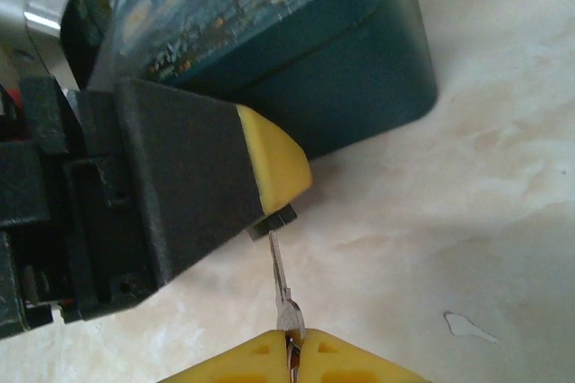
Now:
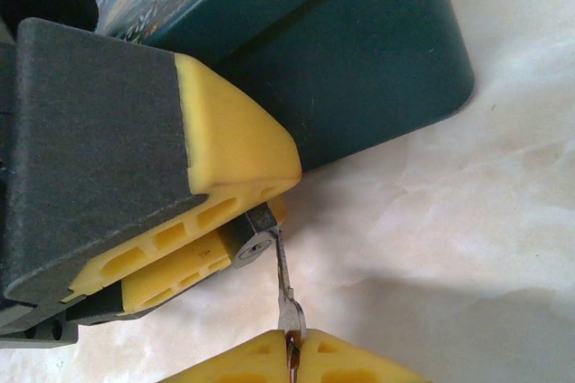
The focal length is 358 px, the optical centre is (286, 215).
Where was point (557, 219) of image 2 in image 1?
[495, 187]
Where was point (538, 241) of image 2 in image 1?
[481, 203]
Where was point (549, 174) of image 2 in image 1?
[491, 153]
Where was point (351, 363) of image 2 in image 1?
on the gripper
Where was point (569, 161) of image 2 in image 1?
[504, 144]
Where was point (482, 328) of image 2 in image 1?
[443, 267]
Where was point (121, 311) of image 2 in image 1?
moved
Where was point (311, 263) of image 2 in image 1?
[314, 228]
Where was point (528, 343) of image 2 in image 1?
[472, 274]
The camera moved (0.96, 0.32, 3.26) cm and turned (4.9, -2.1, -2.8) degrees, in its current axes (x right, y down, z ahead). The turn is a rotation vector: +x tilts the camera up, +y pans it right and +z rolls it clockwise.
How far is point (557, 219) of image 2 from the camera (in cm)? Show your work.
Same point in image 1: (495, 187)
Lens distortion: small
Corrected for the turn = (495, 187) rotated by (-4.9, 2.1, 2.8) degrees = (513, 228)
Shift in x = 513 - 557 = -44 px
Pixels from centre = 513 - 286 = 227 px
Depth = (focal length * move right - pixels from centre * move ahead) / shift = (358 * 0.96 - 227 * 3.26) / (-44) = (343.68 - 740.02) / (-44) = -396.34 / (-44) = 9.0 cm
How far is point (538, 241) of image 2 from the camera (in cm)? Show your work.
Same point in image 1: (481, 203)
Lens distortion: small
Corrected for the turn = (481, 203) rotated by (-4.9, 2.1, 2.8) degrees = (498, 244)
Shift in x = 498 - 538 = -40 px
Pixels from centre = 498 - 286 = 212 px
Depth = (focal length * move right - pixels from centre * move ahead) / shift = (358 * 0.96 - 212 * 3.26) / (-40) = (343.68 - 691.12) / (-40) = -347.44 / (-40) = 8.7 cm
